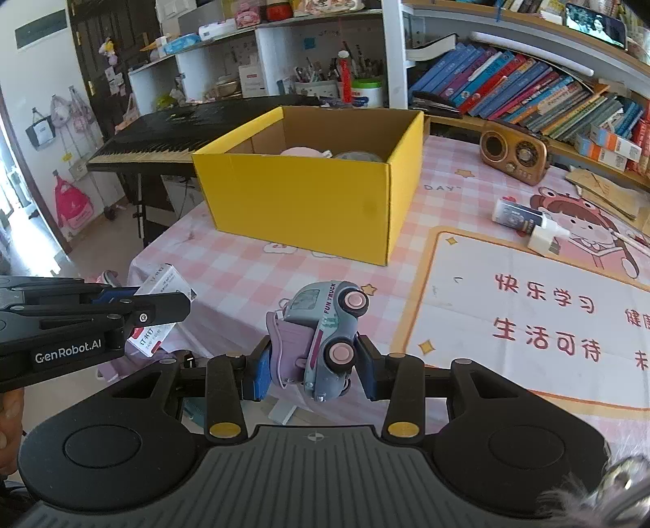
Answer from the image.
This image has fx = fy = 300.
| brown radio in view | Y |
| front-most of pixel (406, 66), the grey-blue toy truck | grey-blue toy truck |
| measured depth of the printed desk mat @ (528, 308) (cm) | 25.1 |
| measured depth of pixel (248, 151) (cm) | 41.9 |
